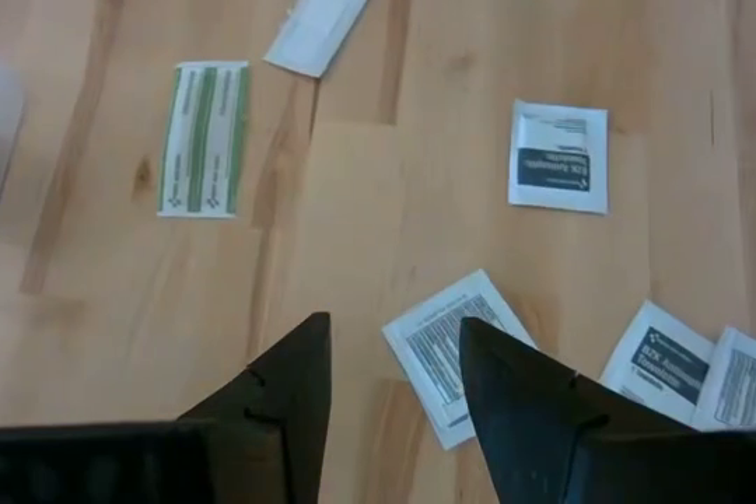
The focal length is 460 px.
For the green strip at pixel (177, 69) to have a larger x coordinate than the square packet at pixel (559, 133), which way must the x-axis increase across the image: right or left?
left
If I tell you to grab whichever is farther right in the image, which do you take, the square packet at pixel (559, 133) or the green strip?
the square packet
